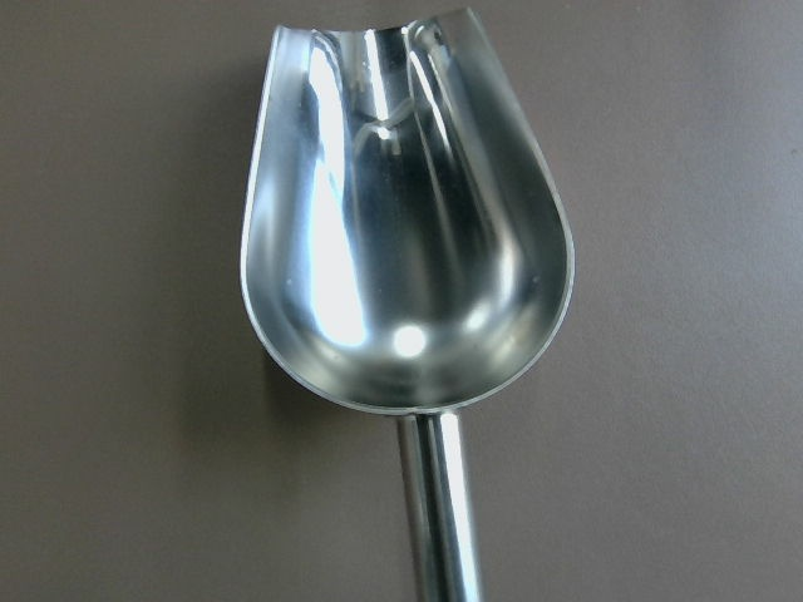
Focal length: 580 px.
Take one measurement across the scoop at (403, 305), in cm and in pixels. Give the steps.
Real size ≈ 9.4 cm
Edges: (246, 305), (566, 305)
Size in the image = 566 − 246 = 320 px
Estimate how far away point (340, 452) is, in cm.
20.5
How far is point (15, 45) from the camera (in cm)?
22.1
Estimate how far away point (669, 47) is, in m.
0.22
